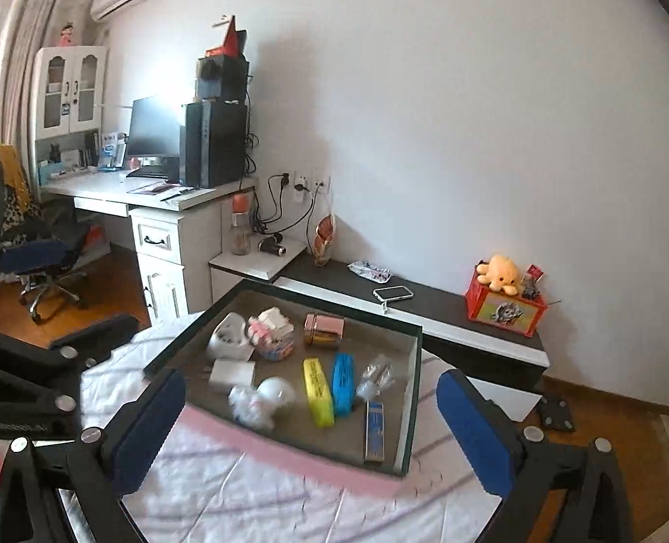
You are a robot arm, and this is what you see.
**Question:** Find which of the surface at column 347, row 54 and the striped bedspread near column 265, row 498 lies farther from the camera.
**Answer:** The surface at column 347, row 54.

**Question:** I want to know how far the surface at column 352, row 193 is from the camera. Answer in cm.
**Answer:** 128.0 centimetres.

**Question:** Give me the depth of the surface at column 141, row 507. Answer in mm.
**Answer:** 163 millimetres.

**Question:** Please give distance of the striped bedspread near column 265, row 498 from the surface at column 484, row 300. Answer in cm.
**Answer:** 108.4 centimetres.

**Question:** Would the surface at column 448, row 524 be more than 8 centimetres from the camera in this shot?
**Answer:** Yes.

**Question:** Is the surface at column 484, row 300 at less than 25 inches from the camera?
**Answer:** No.

